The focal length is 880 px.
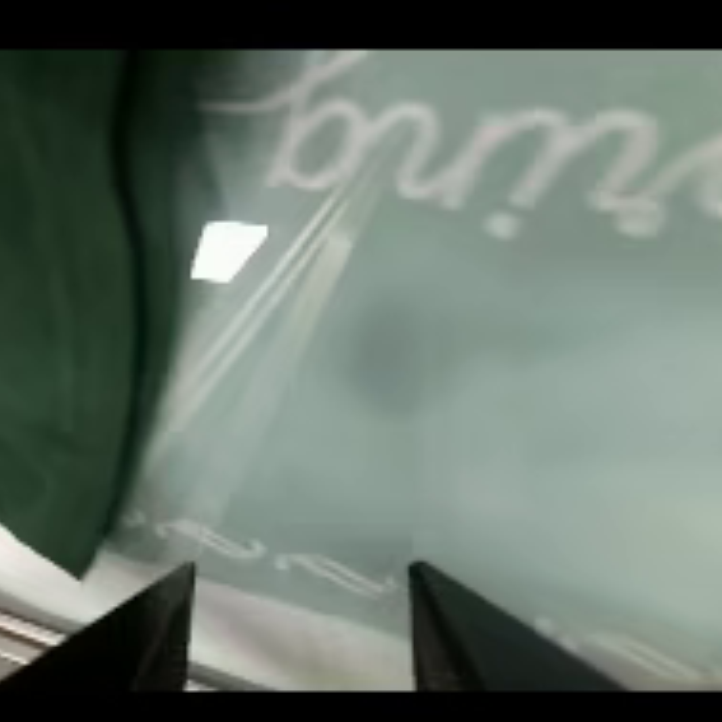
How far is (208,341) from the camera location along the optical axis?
0.669 feet

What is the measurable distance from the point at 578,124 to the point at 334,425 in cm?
9.3

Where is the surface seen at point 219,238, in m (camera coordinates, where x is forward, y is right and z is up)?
(0.182, -0.029, 0.025)

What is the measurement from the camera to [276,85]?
15.5 centimetres

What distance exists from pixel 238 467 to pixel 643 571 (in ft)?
0.340

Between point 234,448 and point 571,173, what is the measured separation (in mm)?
117

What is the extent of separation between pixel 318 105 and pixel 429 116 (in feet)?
0.065

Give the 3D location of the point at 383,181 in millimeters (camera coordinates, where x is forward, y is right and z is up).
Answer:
(160, 4, 32)

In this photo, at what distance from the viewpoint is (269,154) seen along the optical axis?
16.5 cm

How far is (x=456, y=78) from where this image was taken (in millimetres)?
145

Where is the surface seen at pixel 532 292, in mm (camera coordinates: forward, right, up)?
(165, 31, 12)

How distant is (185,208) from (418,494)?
8.8 centimetres

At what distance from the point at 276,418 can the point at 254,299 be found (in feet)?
0.119

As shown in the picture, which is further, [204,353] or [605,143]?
[204,353]

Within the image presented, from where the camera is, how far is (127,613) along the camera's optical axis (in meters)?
0.157

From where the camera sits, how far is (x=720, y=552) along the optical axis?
190 mm

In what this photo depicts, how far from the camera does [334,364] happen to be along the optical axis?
194 millimetres

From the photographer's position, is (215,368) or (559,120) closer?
(559,120)

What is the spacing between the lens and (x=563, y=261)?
0.521ft

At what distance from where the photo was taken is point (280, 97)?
15.6 centimetres

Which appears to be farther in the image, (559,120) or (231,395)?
(231,395)
